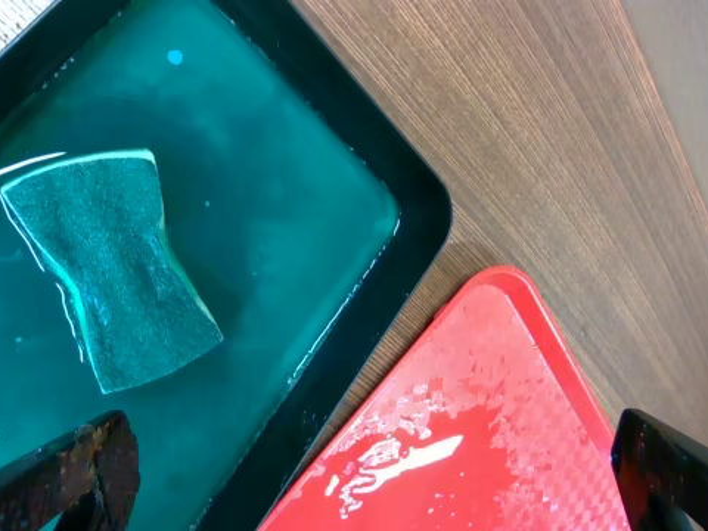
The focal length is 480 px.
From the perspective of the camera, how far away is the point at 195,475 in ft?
0.787

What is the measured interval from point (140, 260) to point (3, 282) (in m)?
0.055

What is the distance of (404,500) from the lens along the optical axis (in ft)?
1.024

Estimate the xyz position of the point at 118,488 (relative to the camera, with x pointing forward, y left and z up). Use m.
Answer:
(0.092, 0.045, -0.042)

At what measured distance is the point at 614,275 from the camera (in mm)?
408

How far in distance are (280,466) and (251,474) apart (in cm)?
2.2

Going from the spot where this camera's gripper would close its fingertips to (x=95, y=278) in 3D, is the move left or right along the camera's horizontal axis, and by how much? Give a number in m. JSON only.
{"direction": "left", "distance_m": 0.103}

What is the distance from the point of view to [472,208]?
0.317m

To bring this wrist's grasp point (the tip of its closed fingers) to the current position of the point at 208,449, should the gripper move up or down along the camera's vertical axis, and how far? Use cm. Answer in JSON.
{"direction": "down", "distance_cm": 5.8}

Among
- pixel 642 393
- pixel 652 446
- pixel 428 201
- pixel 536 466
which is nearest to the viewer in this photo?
pixel 652 446

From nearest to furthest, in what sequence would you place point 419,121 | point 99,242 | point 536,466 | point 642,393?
1. point 99,242
2. point 419,121
3. point 536,466
4. point 642,393

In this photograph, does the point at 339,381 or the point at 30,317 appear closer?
the point at 30,317

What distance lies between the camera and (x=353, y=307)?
0.267 meters

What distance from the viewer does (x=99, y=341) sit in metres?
0.192

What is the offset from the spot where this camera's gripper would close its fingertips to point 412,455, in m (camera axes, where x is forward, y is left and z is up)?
(0.216, -0.035, -0.090)

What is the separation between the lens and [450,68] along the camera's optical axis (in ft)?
0.971

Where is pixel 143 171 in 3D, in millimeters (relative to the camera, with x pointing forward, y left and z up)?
(189, 82, 36)

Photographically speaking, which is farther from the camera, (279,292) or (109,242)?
(279,292)

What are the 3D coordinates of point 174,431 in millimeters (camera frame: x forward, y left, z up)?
(233, 86, -80)

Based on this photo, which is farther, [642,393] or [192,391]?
[642,393]

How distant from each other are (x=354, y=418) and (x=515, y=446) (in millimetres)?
154

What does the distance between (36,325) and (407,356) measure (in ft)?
0.635

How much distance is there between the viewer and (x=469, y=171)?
312mm

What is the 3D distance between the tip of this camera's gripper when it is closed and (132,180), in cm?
14.5

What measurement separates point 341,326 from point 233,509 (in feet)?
0.340

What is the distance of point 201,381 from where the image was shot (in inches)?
9.34

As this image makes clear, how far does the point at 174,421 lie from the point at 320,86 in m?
0.177
